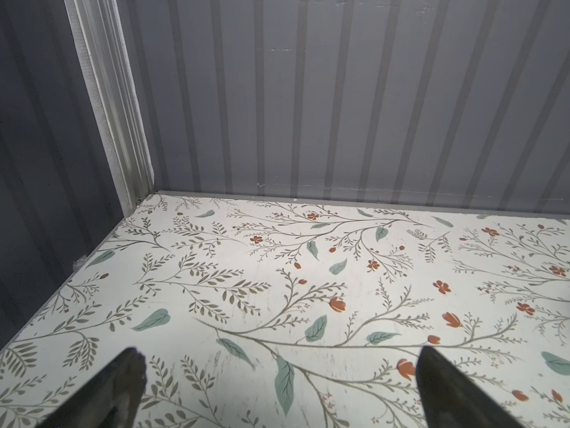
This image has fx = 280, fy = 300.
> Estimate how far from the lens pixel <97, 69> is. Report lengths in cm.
36.1
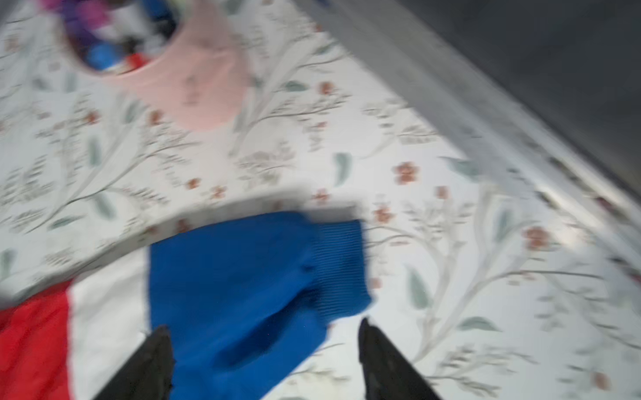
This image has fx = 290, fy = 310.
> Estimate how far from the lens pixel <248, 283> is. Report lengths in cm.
21.8
